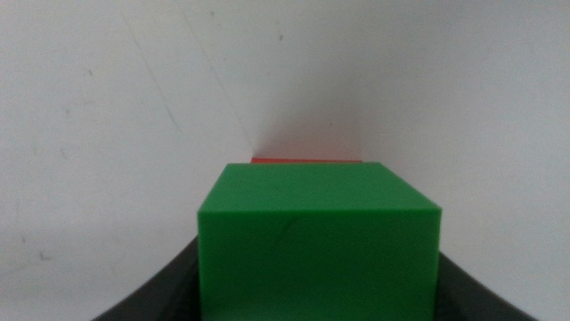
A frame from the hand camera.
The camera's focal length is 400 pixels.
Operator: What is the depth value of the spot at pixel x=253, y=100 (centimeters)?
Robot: About 17.1 cm
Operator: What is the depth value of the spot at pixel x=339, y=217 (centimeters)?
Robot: About 8.8 cm
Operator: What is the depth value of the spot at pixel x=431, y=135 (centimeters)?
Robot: About 17.6 cm
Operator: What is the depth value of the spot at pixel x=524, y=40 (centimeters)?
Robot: About 17.3 cm
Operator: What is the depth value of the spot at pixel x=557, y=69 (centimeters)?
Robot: About 17.5 cm
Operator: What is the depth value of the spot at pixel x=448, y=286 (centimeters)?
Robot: About 8.7 cm
